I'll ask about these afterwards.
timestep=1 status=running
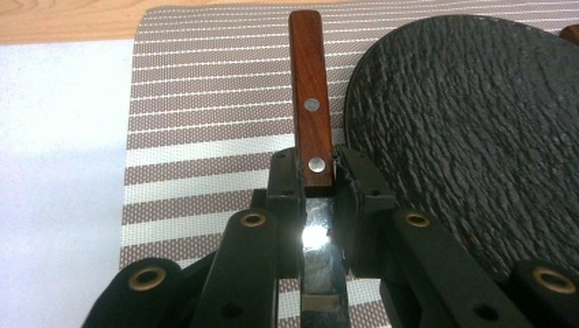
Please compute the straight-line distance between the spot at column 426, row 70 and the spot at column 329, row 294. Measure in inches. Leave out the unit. 6.8
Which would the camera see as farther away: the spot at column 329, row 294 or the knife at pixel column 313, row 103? knife at pixel column 313, row 103
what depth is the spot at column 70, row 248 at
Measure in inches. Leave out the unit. 5.8
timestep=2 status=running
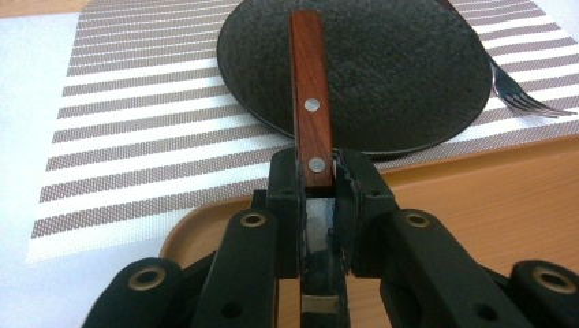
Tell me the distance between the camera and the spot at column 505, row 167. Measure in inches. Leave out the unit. 7.8
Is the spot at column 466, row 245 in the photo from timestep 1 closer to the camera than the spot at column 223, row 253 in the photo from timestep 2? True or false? False
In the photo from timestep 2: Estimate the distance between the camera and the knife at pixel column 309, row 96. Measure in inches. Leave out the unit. 4.0
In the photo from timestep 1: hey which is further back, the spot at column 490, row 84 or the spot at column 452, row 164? spot at column 490, row 84
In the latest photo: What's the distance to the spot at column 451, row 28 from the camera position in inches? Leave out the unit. 9.9
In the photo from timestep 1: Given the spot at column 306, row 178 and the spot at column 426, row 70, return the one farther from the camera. spot at column 426, row 70
